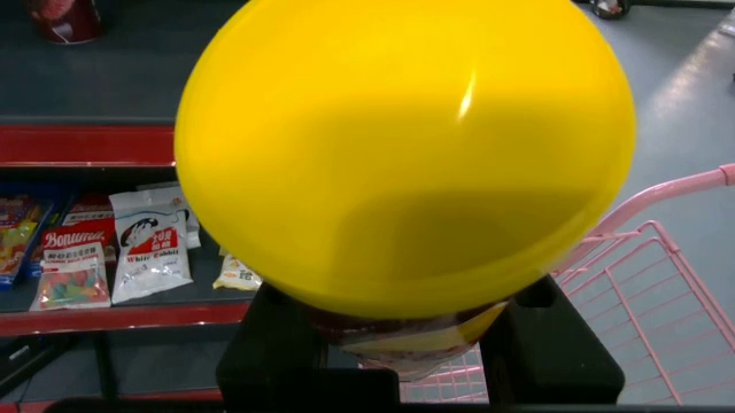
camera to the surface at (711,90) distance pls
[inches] 93.6 inches
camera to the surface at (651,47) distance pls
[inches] 107.0 inches
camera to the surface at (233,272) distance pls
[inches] 27.9 inches
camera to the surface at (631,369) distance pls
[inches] 47.1 inches
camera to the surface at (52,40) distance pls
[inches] 17.5 inches
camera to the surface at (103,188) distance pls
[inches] 32.6 inches
